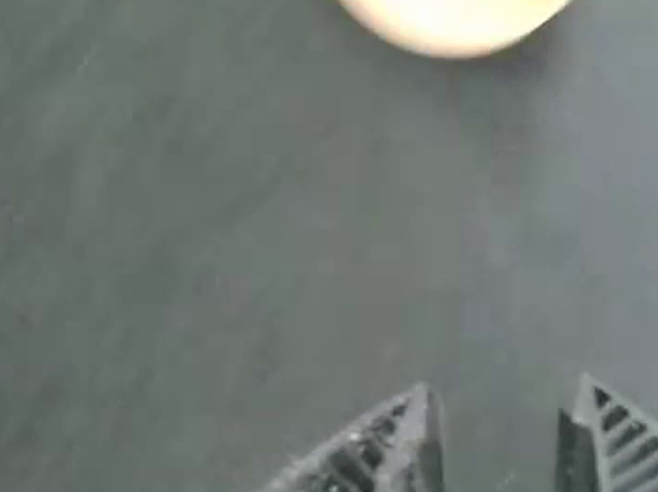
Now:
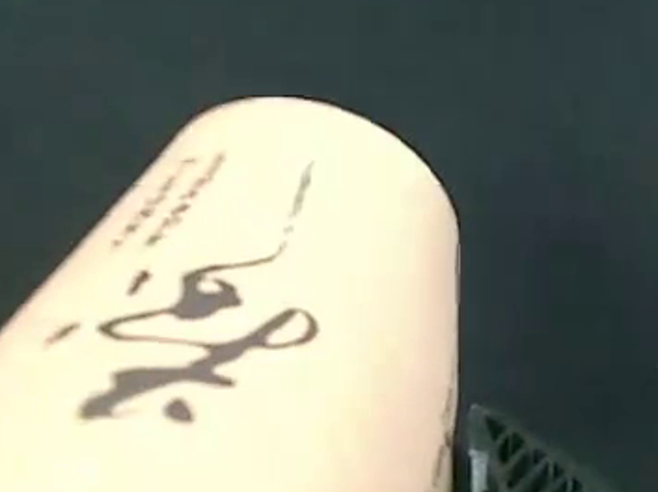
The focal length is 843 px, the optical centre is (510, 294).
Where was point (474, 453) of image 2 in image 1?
on the gripper
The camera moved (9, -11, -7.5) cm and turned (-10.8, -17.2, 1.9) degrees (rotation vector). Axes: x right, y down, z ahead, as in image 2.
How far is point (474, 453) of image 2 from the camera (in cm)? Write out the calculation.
Match in image 1: it moves with the camera, so can't triangulate
Depth by eye ≈ 12.8 cm
